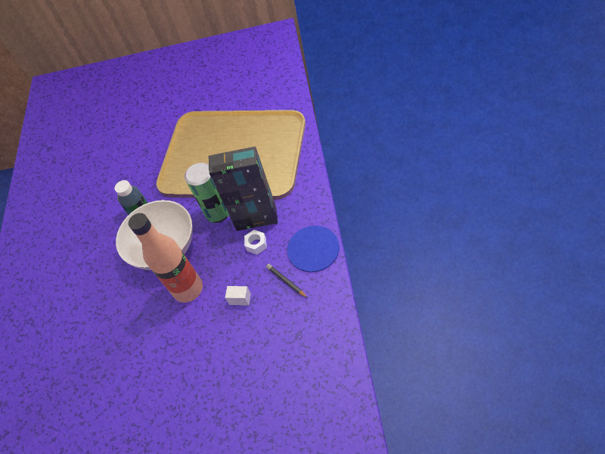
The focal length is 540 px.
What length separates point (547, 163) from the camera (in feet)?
5.83

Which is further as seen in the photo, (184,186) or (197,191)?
(184,186)

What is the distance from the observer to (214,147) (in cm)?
119.8

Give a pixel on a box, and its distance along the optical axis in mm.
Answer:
(243, 188), 960 mm

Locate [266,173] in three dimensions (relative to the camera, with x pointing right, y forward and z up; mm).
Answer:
(-76, 1135, 112)

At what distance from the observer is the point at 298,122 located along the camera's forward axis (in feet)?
3.94

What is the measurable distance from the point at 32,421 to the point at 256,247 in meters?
0.49

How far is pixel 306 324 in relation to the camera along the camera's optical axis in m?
0.94

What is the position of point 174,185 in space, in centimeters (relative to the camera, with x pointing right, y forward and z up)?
(-27.5, 115.6, 8.8)

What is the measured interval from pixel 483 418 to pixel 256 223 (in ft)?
2.67

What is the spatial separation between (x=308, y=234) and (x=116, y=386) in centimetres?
43.5

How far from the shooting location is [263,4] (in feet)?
4.49

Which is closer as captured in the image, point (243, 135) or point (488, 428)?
point (243, 135)

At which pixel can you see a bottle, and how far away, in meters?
(129, 196), 1.061 meters

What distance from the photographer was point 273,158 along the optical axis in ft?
3.79

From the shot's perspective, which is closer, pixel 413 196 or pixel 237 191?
pixel 237 191

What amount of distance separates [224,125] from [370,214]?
0.70m

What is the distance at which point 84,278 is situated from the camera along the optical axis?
106.6cm

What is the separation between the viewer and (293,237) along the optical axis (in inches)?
40.81
